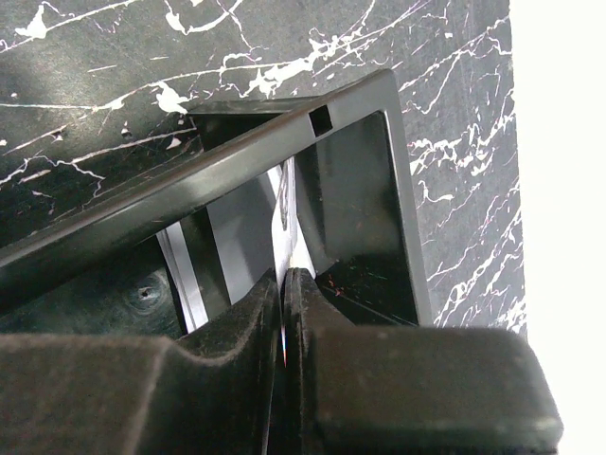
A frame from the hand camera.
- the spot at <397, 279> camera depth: 0.155 m
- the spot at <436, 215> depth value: 0.294 m
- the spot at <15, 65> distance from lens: 0.118 m
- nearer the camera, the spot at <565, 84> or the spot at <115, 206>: the spot at <115, 206>
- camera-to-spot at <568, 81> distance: 0.316 m
